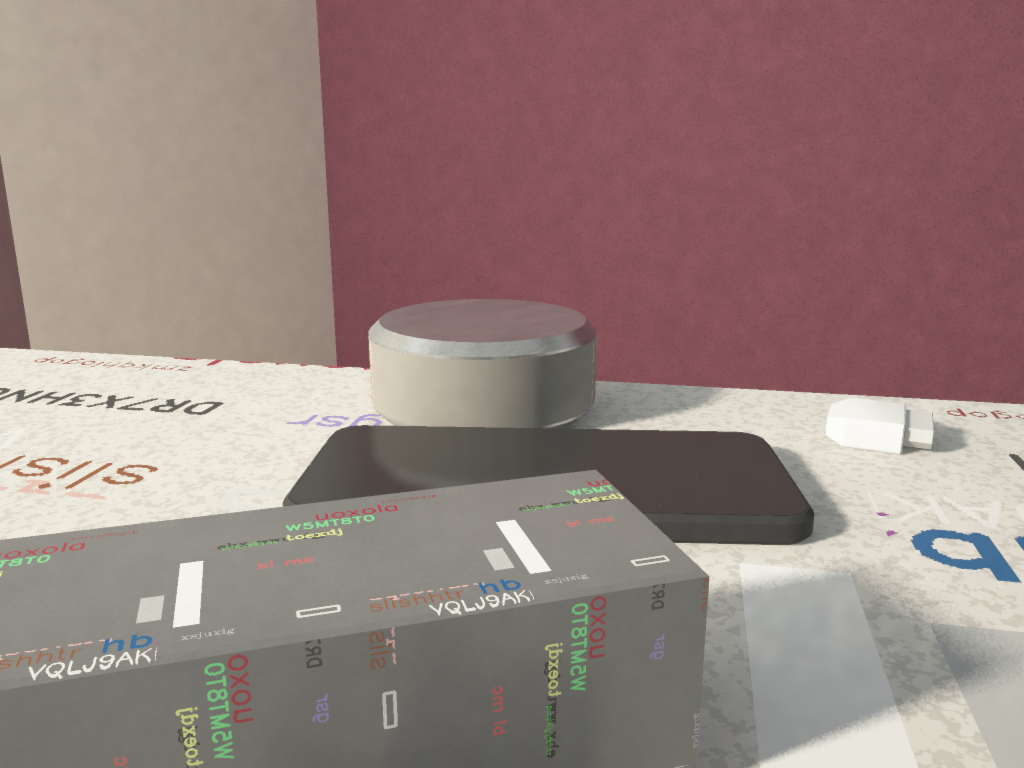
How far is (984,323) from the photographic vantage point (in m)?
2.268

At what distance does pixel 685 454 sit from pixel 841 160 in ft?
7.611

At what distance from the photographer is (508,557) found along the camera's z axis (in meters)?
0.136

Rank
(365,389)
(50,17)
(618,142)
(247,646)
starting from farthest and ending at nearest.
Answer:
(618,142) > (50,17) > (365,389) > (247,646)

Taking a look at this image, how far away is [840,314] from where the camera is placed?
244.0 cm

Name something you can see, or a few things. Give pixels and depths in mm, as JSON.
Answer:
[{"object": "plug", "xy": [879, 426], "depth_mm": 288}]

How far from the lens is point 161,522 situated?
14.8cm

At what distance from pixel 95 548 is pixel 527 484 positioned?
0.242ft

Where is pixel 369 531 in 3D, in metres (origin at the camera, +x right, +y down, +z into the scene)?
(-0.024, 0.024, 0.145)

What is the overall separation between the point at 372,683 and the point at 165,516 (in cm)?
14.5

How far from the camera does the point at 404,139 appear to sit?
301.7 centimetres

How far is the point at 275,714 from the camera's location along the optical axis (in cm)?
11.7

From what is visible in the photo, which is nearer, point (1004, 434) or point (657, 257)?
point (1004, 434)

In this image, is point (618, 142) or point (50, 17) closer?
point (50, 17)

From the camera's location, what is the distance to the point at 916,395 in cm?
239.3

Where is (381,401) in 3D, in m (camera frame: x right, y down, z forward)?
(-0.047, 0.006, 0.313)

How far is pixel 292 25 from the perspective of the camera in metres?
2.980

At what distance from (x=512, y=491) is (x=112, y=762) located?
3.00 inches
